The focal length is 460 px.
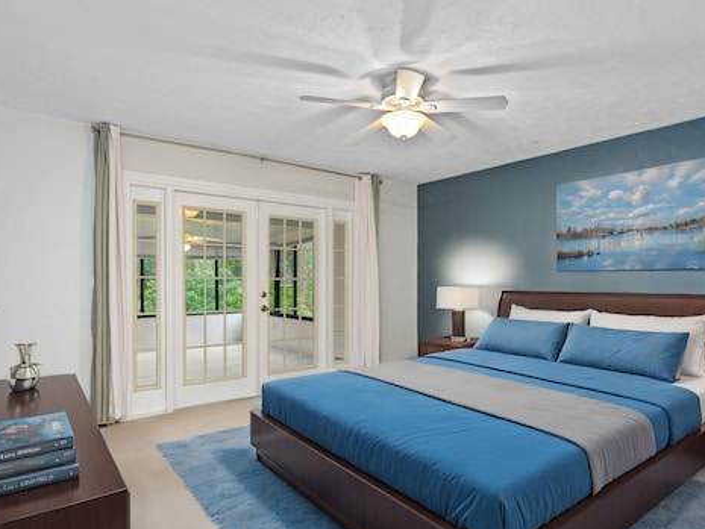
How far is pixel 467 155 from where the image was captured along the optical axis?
15.2ft

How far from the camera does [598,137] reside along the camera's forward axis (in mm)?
3959

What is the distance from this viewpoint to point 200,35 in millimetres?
2537

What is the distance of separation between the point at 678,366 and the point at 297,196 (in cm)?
379

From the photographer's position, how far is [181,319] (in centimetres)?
440

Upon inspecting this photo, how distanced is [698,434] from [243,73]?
348 centimetres

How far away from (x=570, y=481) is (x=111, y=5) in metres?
2.89

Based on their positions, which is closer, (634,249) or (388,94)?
(388,94)

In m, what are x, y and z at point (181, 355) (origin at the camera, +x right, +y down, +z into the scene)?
(-1.56, 0.85, 4.39)

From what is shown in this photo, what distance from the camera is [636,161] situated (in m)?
3.83

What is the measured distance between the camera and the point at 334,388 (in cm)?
286

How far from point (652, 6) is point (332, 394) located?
2556 millimetres

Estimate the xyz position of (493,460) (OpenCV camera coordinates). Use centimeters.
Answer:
(55, 76, 173)

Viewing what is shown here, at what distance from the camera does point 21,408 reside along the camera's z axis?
2440 millimetres

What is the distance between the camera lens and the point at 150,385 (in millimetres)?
4274

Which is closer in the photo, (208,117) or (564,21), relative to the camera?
(564,21)

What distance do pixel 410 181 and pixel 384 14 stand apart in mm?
3736

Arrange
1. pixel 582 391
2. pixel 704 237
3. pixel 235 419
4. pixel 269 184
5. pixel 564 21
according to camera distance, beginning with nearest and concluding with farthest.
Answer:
pixel 564 21, pixel 582 391, pixel 704 237, pixel 235 419, pixel 269 184

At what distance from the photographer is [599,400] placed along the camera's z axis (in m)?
2.45

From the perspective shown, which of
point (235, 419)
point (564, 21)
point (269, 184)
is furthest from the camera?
point (269, 184)

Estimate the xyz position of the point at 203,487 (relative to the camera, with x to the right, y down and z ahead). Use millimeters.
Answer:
(-861, 1306, 2732)

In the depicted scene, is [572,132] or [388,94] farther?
[572,132]

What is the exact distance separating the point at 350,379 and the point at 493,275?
264 cm
